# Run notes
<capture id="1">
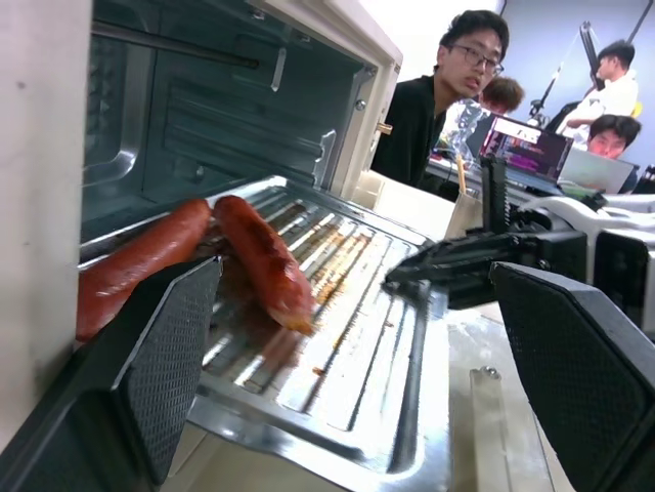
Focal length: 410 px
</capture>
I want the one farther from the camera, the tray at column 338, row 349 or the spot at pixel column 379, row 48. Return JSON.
{"answer": "spot at pixel column 379, row 48"}

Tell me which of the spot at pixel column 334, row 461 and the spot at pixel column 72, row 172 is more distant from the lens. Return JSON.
{"answer": "spot at pixel column 334, row 461"}

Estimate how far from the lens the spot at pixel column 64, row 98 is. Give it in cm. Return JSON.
{"answer_cm": 7.1}

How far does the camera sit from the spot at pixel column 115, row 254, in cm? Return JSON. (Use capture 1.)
{"answer_cm": 17.3}

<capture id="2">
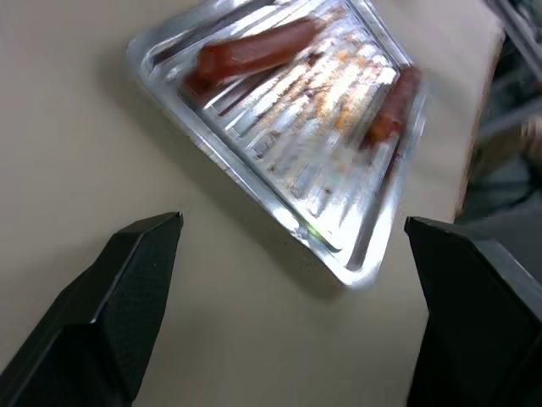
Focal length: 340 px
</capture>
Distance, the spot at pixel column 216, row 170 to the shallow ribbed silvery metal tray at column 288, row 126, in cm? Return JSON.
{"answer_cm": 5.6}

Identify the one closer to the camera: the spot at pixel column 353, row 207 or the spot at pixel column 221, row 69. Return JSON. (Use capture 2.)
{"answer": "spot at pixel column 221, row 69"}

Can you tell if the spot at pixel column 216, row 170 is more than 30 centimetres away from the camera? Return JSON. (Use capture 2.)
{"answer": false}

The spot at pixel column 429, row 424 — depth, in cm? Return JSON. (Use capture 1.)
{"answer_cm": 14.3}

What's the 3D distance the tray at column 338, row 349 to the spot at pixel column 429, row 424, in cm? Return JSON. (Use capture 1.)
{"answer_cm": 5.9}

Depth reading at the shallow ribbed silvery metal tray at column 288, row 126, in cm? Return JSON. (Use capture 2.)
{"answer_cm": 18.0}

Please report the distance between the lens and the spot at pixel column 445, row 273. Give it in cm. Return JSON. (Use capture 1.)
{"answer_cm": 22.0}

